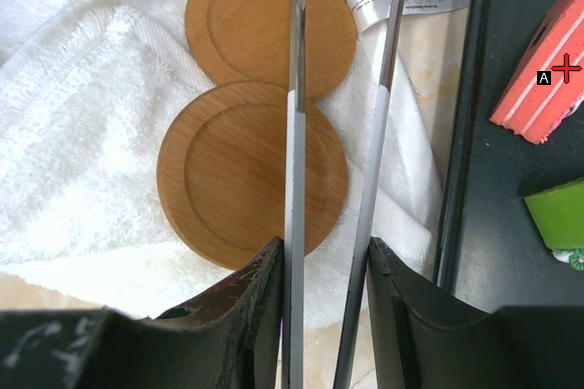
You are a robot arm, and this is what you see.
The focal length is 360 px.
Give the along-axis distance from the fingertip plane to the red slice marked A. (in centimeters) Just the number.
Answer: 7.6
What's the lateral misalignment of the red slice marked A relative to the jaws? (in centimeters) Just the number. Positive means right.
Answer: 11.5
